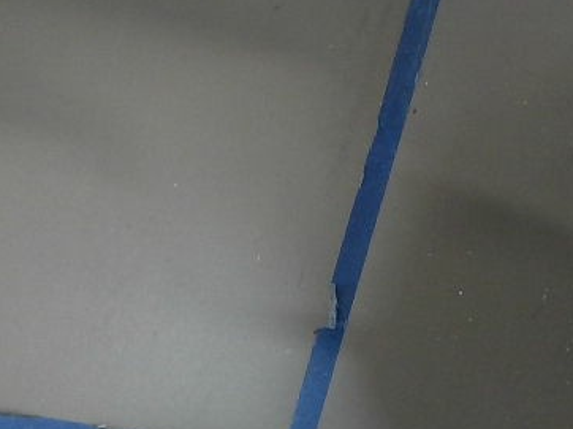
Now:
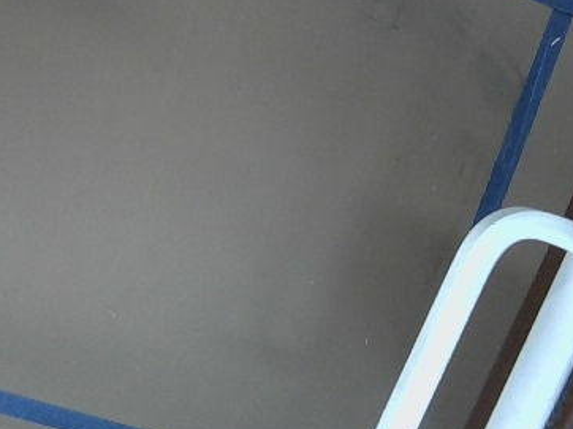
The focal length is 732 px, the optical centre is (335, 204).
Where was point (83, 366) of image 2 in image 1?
out of view
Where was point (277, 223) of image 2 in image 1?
[118, 106]
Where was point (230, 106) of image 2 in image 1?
out of view
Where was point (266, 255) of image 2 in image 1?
[107, 151]
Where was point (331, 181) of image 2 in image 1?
[188, 42]
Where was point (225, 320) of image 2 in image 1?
[59, 244]
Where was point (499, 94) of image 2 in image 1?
out of view
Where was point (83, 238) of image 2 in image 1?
out of view
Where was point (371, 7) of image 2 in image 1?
out of view
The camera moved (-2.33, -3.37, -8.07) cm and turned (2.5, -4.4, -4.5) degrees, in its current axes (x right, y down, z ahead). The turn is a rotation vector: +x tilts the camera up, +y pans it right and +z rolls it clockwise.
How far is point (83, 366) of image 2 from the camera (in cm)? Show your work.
In image 1: out of view, so can't triangulate
Depth by eye ~ 31.6 cm
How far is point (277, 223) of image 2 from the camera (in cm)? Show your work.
In image 1: (118, 106)
Lens distortion: small
Without the rotation = (118, 106) rotated by (-2.5, 4.4, 4.5) degrees = (186, 126)
Parallax in y = 126 - 223 = -97 px
Pixels from centre = 126 - 204 = -78 px
Depth = (focal length * move down - pixels from centre * move ahead) / parallax = (732 * (-3.37) - (-78) * (-8.07)) / (-97) = (-2466.84 - 629.46) / (-97) = -3096.3 / (-97) = 31.9 cm
